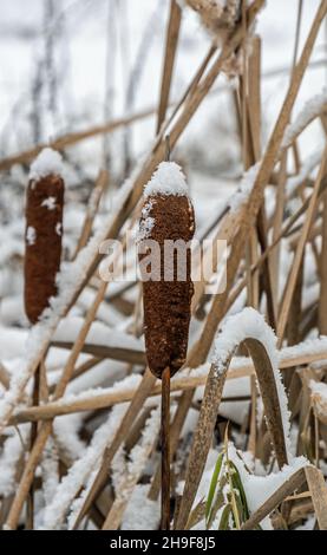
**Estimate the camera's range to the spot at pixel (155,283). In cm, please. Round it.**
About 72 centimetres.

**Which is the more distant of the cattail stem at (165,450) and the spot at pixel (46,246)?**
The spot at pixel (46,246).

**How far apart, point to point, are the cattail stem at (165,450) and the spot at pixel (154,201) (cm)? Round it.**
About 15 centimetres.

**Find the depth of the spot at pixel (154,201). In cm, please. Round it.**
About 72 centimetres.

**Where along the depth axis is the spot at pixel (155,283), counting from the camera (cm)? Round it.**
About 72 centimetres.

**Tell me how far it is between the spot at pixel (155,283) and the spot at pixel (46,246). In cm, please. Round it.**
About 21 centimetres.

